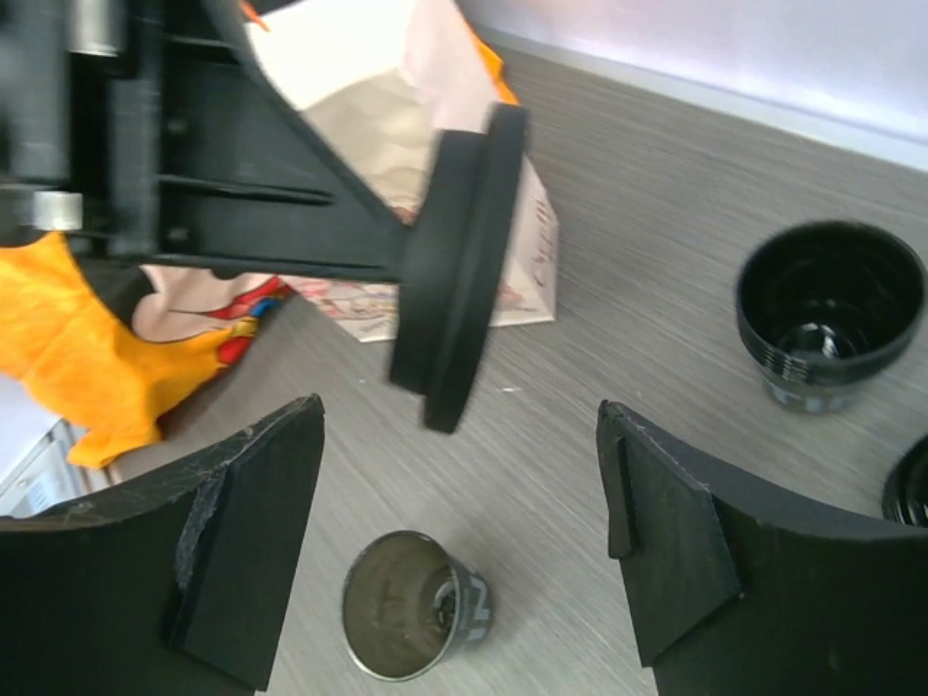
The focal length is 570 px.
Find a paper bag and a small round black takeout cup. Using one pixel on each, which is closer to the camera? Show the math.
Paper bag: at (382, 73), depth ≈ 30.3 cm
Small round black takeout cup: at (830, 293), depth ≈ 34.9 cm
Depths: 30.3 < 34.9
Answer: paper bag
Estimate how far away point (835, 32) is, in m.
0.43
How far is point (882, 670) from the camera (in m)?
0.05
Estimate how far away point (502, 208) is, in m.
0.12
